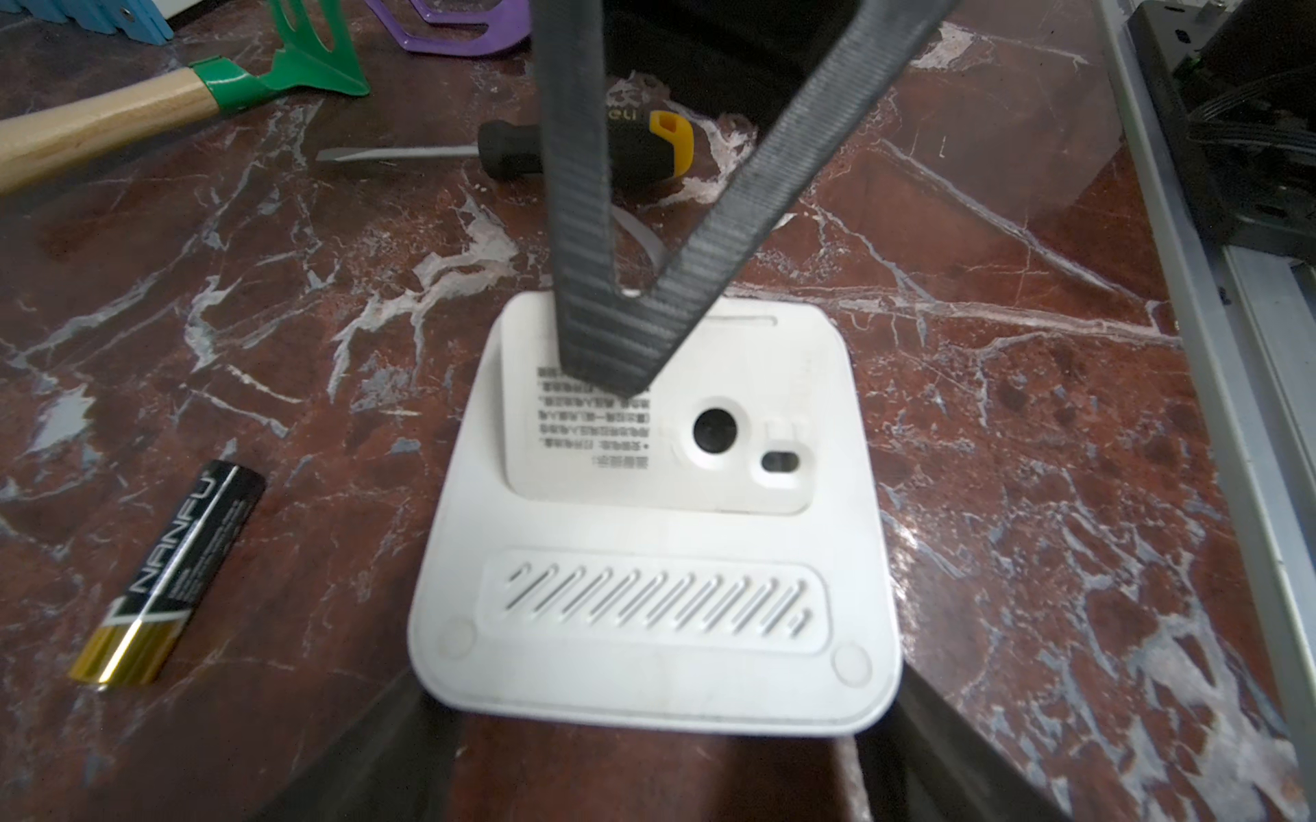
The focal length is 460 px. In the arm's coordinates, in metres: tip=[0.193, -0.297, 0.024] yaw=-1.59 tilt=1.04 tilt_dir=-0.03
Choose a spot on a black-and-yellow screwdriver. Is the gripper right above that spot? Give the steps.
Black-and-yellow screwdriver: at (646, 154)
Where the gripper would land: (656, 669)
Gap right in the picture ≈ -0.003 m
Gap up in the picture ≈ 0.168 m
Picture right, in the arm's axes = (cos(yaw), sin(yaw)) = (cos(-1.59), sin(-1.59)) = (-0.019, -1.000)
Picture up, in the arm's axes = (-sin(yaw), cos(yaw)) = (1.000, -0.019)
Move = gap right × picture right + gap up × picture up = -0.003 × (-0.019, -1.000) + 0.168 × (1.000, -0.019) = (0.168, 0.000) m
Target = tip + move = (0.193, -0.297) + (0.168, 0.000) = (0.361, -0.297) m
Distance to move = √(0.168² + 0.000²) = 0.168 m
Lined up (within 0.02 m)? 0.168 ≥ 0.02, so no
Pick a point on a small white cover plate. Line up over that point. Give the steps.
Small white cover plate: at (711, 470)
Where the gripper would land: (656, 669)
Gap right in the picture ≈ 0.009 m
Gap up in the picture ≈ 0.027 m
Picture right, in the arm's axes = (cos(yaw), sin(yaw)) = (cos(-1.59), sin(-1.59)) = (-0.019, -1.000)
Picture up, in the arm's axes = (-sin(yaw), cos(yaw)) = (1.000, -0.019)
Move = gap right × picture right + gap up × picture up = 0.009 × (-0.019, -1.000) + 0.027 × (1.000, -0.019) = (0.027, -0.010) m
Target = tip + move = (0.193, -0.297) + (0.027, -0.010) = (0.220, -0.307) m
Distance to move = √(0.027² + (-0.010)²) = 0.029 m
Lined up before moving (within 0.02 m)? 0.029 ≥ 0.02, so no
